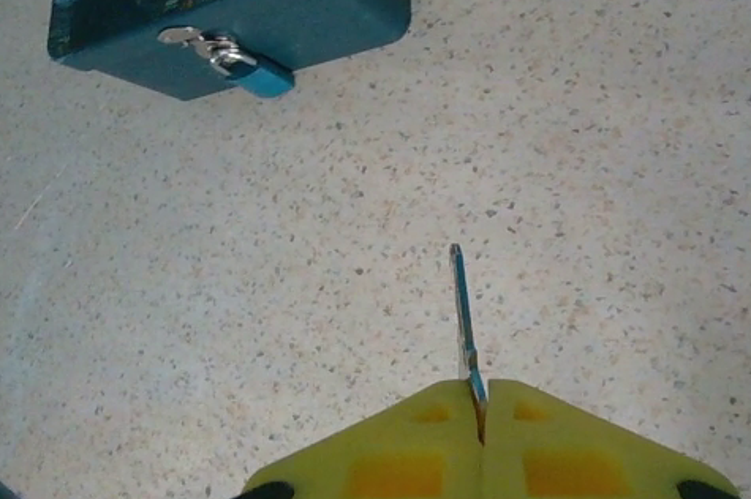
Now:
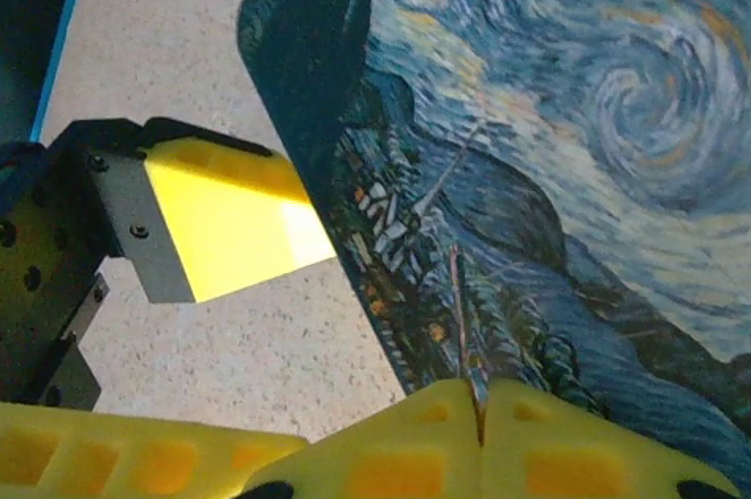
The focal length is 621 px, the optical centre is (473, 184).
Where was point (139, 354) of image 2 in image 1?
[31, 334]
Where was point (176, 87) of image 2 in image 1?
[53, 100]
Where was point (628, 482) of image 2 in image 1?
on the gripper
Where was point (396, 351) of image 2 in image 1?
moved
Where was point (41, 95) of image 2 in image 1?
out of view
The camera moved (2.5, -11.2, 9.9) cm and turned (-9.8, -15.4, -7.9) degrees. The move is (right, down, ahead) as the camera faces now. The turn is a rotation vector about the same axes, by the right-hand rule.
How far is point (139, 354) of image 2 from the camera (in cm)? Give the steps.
In image 1: (31, 334)
Lens distortion: small
Without the rotation = (31, 334) rotated by (9.8, 15.4, 7.9) degrees = (245, 170)
Disparity in y = 170 − 354 = -184 px
Pixels from centre = 170 − 184 = -14 px
Depth = (focal length × move down − pixels from centre × move ahead) / disparity = (621 × (-11.2) − (-14) × 9.9) / (-184) = (-6955.2 − (-138.6)) / (-184) = -6816.6 / (-184) = 37.0 cm
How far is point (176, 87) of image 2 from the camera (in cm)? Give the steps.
In image 1: (53, 100)
Lens distortion: small
Without the rotation = (53, 100) rotated by (9.8, 15.4, 7.9) degrees = (271, -36)
Disparity in y = -36 − 87 = -123 px
Pixels from centre = -36 − 184 = -220 px
Depth = (focal length × move down − pixels from centre × move ahead) / disparity = (621 × (-11.2) − (-220) × 9.9) / (-123) = (-6955.2 − (-2178)) / (-123) = -4777.2 / (-123) = 38.8 cm
